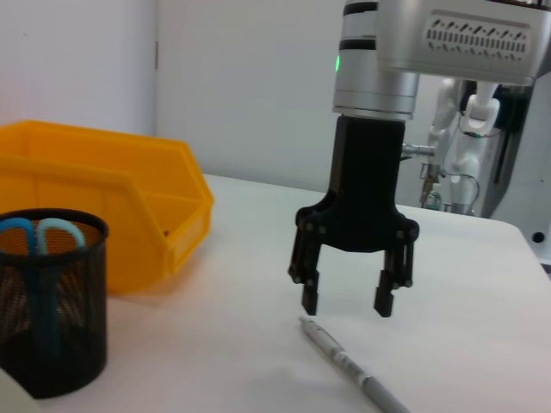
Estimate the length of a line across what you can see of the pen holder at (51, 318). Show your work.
Actual span: about 12.8 cm
Edge pixels: (54, 208), (54, 397)
Span in pixels = 397 - 208 = 189 px
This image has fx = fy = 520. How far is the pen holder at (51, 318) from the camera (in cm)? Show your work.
Depth = focal length * actual span / span in pixels = 520 * 12.8 / 189 = 35.2 cm
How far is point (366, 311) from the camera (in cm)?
49.6
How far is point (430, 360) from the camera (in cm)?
43.0
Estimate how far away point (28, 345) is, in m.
0.329
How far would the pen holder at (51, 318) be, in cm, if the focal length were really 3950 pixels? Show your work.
Depth = focal length * actual span / span in pixels = 3950 * 12.8 / 189 = 267.5 cm
